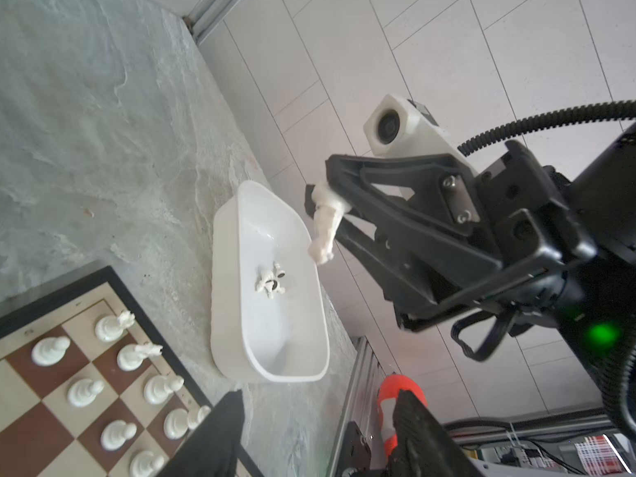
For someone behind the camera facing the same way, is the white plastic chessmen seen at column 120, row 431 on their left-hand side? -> Yes
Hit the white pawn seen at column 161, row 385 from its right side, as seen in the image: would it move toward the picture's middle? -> No
